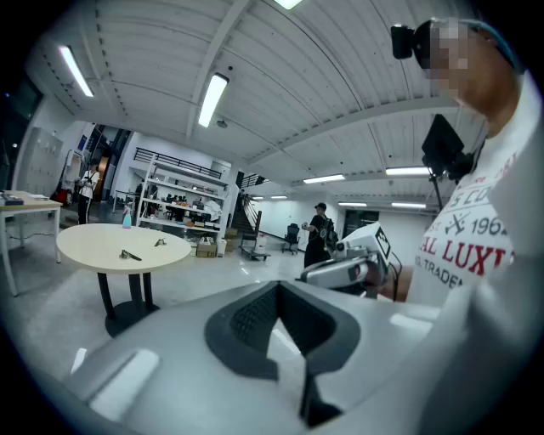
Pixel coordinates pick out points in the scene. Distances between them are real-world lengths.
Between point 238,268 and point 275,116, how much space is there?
3114mm

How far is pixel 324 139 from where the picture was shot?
2.237 metres

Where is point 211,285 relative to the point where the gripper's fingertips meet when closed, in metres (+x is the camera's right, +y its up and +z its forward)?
(-1.002, -1.037, 1.670)

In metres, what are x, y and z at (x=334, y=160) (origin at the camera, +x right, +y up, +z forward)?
(1.504, 1.428, 2.862)

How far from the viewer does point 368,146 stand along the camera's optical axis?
6.656ft

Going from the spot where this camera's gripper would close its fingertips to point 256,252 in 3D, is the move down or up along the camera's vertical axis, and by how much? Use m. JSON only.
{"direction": "down", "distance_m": 0.937}

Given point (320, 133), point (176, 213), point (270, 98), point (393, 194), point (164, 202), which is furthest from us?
point (176, 213)

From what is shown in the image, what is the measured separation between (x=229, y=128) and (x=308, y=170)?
2440mm

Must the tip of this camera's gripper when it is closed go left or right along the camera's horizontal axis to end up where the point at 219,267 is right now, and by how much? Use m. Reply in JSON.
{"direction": "left", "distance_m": 1.143}

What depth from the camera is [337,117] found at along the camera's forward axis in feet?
5.375

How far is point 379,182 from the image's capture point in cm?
324.8

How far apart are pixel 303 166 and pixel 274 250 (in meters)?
3.229

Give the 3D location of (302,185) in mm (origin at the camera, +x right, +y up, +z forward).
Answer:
(1088, 1227, 4791)

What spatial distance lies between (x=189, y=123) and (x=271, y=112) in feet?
5.559

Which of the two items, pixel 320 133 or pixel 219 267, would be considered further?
pixel 219 267

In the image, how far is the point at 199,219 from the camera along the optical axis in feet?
9.948

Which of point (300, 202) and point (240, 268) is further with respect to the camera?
point (300, 202)

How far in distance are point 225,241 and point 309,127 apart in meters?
3.030

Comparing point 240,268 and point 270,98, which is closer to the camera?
point 270,98

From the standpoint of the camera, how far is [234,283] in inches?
80.32

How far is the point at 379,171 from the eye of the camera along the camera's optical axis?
271.2 centimetres

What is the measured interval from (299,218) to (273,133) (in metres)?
3.695

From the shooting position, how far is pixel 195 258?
2507mm

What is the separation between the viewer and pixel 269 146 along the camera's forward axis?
9.654ft

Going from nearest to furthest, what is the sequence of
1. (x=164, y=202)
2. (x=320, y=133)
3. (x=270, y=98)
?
(x=270, y=98)
(x=320, y=133)
(x=164, y=202)

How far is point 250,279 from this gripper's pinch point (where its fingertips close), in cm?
252.7

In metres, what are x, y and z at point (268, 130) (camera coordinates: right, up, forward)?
(-0.117, 1.788, 2.333)
